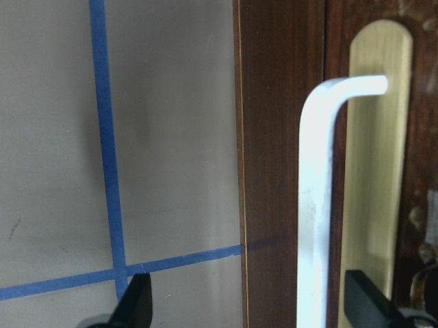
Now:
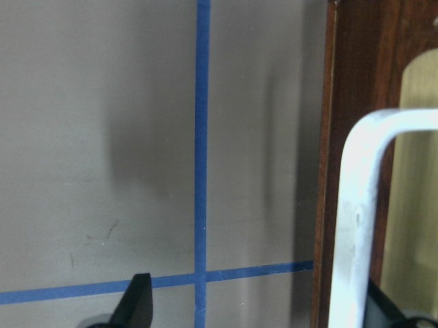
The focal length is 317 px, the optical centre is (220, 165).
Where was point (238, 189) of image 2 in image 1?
[153, 179]
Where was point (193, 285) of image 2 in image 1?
[113, 281]
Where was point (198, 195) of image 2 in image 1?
[110, 188]
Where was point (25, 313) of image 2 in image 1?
out of view
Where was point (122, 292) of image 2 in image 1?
[33, 295]
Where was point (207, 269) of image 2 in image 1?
[126, 263]
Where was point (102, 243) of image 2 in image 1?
[4, 245]
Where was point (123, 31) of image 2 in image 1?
[4, 13]
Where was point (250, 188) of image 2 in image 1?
[166, 176]
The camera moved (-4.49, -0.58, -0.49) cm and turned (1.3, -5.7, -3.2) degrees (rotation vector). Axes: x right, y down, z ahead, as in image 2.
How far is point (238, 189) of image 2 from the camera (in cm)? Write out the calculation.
Match in image 1: (153, 179)
Lens distortion: small
With the camera's turn undone = (153, 179) rotated by (-1.3, 5.7, 3.2) degrees = (184, 183)
Disparity in x = 184 − 238 = -54 px
Pixels from centre = 184 − 220 = -36 px
Depth = (focal length × move right − pixels from centre × move ahead) / disparity = (317 × (-4.49) − (-36) × (-0.49)) / (-54) = (-1423.33 − 17.64) / (-54) = -1440.97 / (-54) = 26.7 cm
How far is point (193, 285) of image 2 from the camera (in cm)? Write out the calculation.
Match in image 1: (113, 281)
Lens distortion: small
With the camera's turn undone = (113, 281) rotated by (-1.3, 5.7, 3.2) degrees = (140, 281)
Disparity in x = 140 − 193 = -53 px
Pixels from centre = 140 − 220 = -80 px
Depth = (focal length × move right − pixels from centre × move ahead) / disparity = (317 × (-4.49) − (-80) × (-0.49)) / (-53) = (-1423.33 − 39.2) / (-53) = -1462.53 / (-53) = 27.6 cm
